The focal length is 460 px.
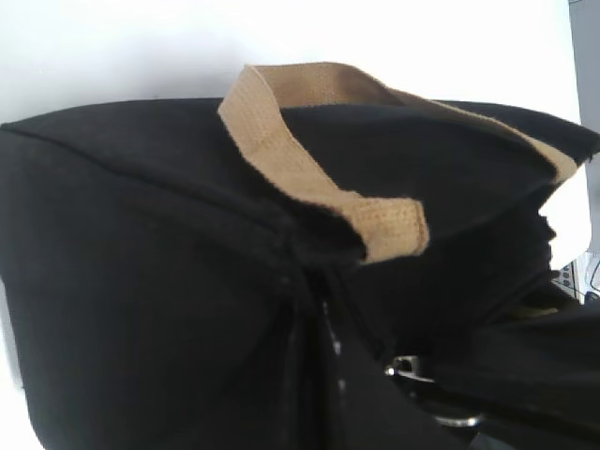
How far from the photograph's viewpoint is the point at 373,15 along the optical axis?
1.269 feet

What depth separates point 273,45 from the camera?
33.8 cm

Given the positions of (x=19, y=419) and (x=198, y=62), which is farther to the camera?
(x=198, y=62)

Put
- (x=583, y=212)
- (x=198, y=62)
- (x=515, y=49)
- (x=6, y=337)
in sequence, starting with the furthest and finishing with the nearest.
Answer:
(x=583, y=212)
(x=515, y=49)
(x=198, y=62)
(x=6, y=337)

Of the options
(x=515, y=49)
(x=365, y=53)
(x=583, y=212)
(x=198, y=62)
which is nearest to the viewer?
(x=198, y=62)

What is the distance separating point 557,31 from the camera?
54.4 cm

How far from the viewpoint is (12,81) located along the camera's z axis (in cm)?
25.4

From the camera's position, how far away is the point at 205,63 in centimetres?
31.1

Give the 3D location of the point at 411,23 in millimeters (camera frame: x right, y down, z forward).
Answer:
(96, -167, 411)

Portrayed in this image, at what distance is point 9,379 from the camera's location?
257mm

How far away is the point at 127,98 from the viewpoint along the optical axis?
285mm

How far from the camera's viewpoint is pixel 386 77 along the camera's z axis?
1.307ft

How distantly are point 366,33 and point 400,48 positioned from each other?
0.040m

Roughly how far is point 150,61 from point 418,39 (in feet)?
0.798

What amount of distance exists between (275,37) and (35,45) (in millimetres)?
155

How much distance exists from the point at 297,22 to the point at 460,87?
0.626ft

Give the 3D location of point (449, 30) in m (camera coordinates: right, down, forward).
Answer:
(0.139, -0.172, 0.440)

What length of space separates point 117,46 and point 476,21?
1.146 feet

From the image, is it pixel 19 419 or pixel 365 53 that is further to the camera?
pixel 365 53

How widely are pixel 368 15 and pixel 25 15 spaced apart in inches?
9.85

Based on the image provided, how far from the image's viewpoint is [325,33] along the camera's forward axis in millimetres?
362

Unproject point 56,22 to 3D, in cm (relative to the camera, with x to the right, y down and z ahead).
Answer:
(-14.0, -10.8, 26.4)
